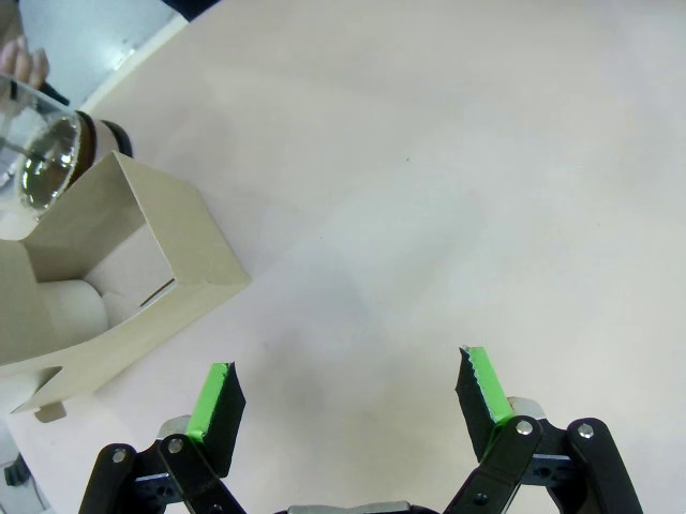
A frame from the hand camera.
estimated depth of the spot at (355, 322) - 24.3 centimetres
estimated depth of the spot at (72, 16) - 148.3 centimetres
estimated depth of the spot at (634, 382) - 21.1 centimetres
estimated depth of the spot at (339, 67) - 25.8 centimetres
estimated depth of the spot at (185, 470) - 8.5 centimetres
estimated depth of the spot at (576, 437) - 9.1 centimetres
